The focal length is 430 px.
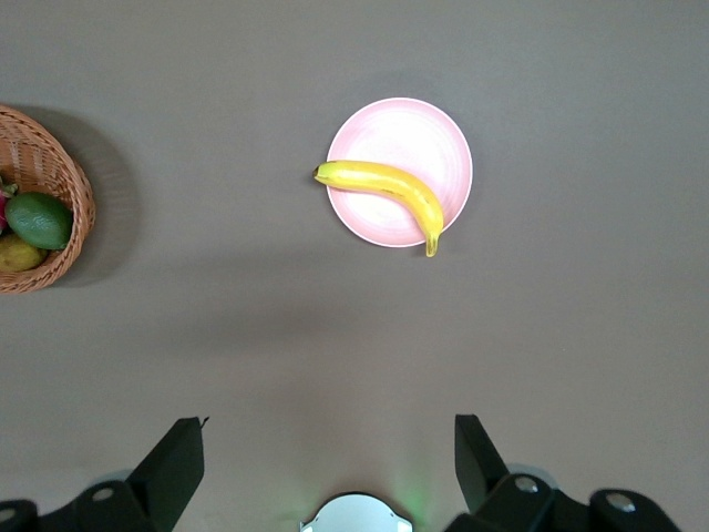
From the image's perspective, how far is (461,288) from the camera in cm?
63.5

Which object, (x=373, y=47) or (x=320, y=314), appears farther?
(x=320, y=314)

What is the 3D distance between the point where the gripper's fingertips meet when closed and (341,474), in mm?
608

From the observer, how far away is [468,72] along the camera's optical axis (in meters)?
0.57

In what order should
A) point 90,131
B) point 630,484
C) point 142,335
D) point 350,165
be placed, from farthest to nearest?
point 630,484 → point 142,335 → point 90,131 → point 350,165

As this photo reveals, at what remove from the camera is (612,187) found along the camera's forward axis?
60.3 cm

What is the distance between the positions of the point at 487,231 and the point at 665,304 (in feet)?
0.97

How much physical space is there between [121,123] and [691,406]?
3.140ft

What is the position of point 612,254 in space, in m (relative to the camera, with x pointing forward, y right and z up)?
(0.623, 0.373, 0.020)

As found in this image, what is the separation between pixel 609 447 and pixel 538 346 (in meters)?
0.22

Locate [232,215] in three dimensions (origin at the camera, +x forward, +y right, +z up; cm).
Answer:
(61.4, -17.9, 7.5)

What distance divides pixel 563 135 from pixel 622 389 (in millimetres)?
404

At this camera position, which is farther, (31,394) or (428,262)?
(31,394)

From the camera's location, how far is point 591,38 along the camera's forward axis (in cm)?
56.2

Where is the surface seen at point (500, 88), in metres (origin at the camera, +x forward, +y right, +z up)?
(0.577, 0.193, 0.243)

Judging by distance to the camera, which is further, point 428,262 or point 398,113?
point 428,262

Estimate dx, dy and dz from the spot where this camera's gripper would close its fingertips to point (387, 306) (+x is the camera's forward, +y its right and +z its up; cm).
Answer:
(47.8, 5.6, 0.2)

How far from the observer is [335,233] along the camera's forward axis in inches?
24.38

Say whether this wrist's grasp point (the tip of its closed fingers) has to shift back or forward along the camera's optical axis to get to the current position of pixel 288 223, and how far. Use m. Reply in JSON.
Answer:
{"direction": "forward", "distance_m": 0.453}

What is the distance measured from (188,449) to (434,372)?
56.4cm

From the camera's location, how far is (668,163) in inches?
23.42

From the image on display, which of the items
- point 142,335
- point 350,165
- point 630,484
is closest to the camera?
point 350,165

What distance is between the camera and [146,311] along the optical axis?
0.65 m

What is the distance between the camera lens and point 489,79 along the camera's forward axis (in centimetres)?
57.4

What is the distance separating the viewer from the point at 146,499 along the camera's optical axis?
0.368ft

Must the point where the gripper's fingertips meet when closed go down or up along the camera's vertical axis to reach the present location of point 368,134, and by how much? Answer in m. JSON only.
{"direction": "up", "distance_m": 0.242}

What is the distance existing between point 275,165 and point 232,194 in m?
0.07
